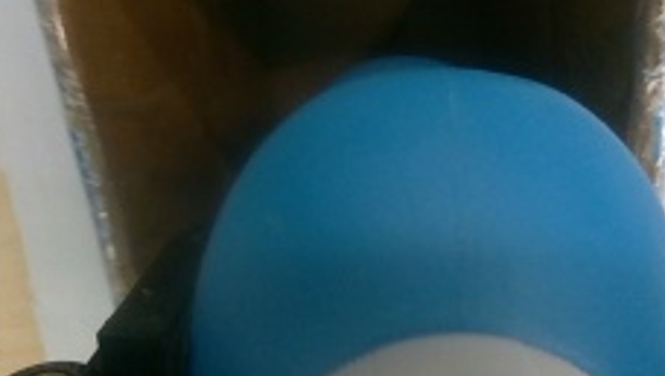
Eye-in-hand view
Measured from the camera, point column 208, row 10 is 192mm away.
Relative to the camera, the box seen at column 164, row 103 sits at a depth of 150mm.
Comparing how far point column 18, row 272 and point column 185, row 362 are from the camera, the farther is point column 18, row 272.
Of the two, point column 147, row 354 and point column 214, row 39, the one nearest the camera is point column 147, row 354.
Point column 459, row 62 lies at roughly 265mm from the camera.
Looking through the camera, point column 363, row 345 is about 67mm away.
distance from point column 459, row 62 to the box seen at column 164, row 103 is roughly 151mm
